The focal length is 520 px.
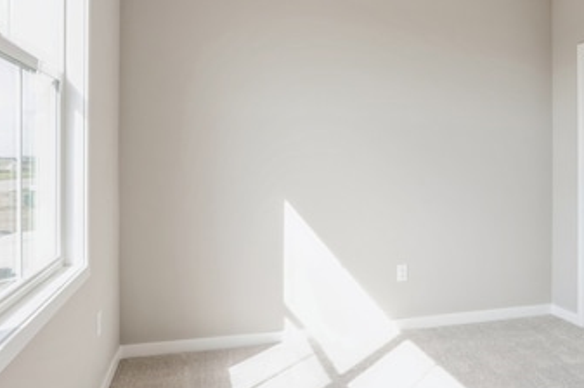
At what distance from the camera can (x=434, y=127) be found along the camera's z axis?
12.1ft

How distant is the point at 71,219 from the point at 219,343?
1.47 metres

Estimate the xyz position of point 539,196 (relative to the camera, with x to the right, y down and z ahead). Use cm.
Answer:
(195, 2, 385)

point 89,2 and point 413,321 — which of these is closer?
point 89,2

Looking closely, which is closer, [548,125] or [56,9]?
[56,9]

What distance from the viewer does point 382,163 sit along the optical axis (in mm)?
3627

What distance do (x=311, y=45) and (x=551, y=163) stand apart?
2.08m

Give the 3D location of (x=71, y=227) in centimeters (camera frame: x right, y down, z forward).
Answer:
(-92, 15, 240)

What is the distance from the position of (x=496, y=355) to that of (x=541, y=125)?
1848 millimetres

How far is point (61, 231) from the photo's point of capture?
7.72 feet

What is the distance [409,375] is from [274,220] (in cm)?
131

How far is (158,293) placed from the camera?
3.43 m

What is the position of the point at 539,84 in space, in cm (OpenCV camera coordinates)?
(194, -86, 383)

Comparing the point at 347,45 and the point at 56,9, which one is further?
the point at 347,45

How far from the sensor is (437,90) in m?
3.68

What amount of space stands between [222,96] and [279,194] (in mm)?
732

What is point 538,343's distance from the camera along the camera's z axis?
326 cm

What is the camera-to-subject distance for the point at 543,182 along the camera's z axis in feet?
12.6

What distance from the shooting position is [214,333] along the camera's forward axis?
11.4ft

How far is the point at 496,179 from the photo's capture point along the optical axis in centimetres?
378

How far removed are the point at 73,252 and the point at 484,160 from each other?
9.12ft
